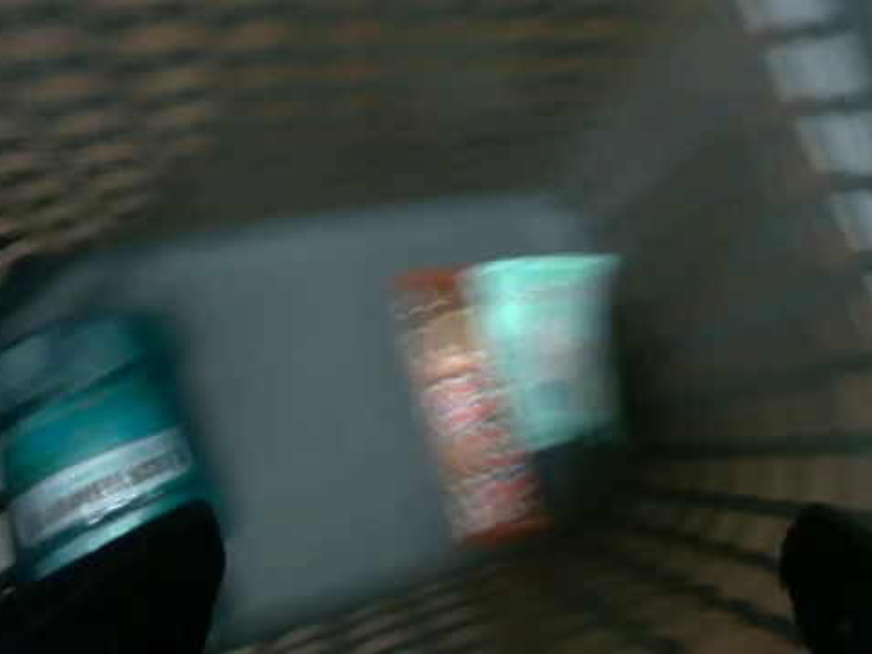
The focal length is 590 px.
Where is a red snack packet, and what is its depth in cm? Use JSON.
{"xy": [493, 493], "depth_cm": 35.4}
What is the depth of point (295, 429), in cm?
34.3
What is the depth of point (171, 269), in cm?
34.3
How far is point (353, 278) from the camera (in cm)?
37.3
